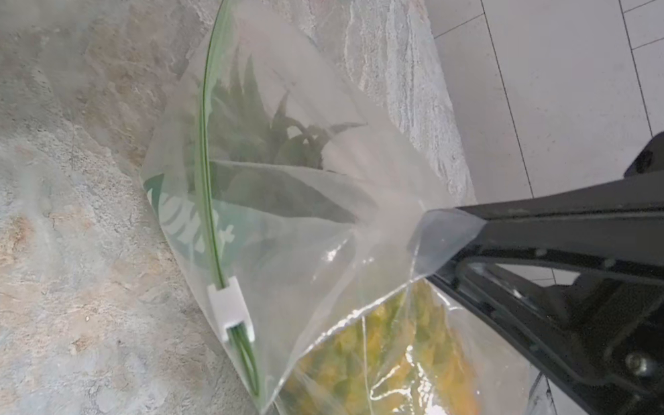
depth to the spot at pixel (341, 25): 44.8 centimetres
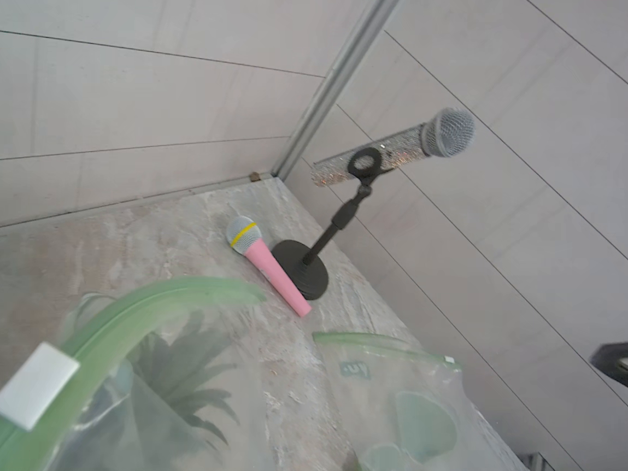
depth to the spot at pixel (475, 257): 70.1 centimetres
